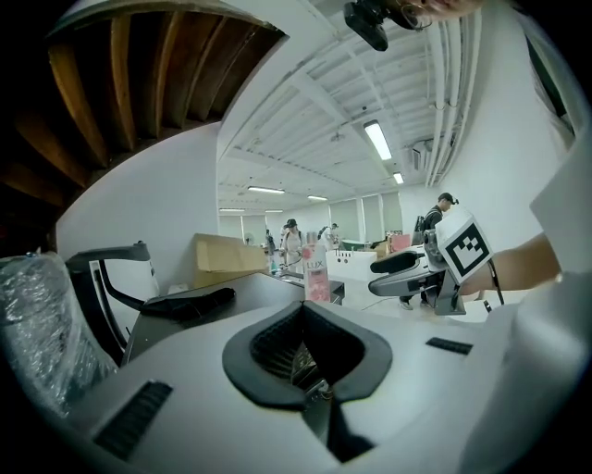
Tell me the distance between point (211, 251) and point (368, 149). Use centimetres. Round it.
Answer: Around 274 centimetres.
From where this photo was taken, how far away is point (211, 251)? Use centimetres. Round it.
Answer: Around 92 centimetres.
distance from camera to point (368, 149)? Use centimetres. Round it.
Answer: Around 207 centimetres.
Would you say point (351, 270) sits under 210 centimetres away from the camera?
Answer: No.
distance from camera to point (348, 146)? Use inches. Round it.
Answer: Around 91 inches.
